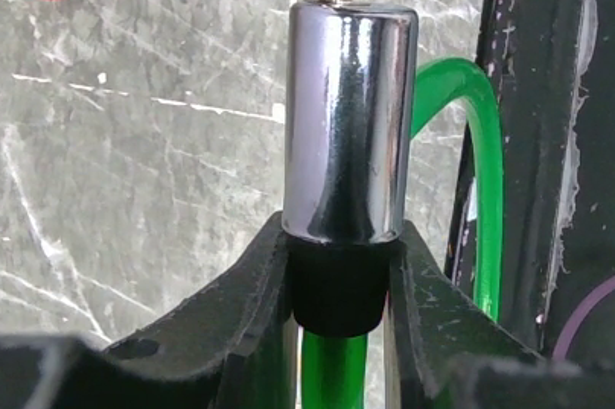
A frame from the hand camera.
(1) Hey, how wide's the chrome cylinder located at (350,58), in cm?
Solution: 2.0 cm
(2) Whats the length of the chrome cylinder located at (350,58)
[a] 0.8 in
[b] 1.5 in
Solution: b
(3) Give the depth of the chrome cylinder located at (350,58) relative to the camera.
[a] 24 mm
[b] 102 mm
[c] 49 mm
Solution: b
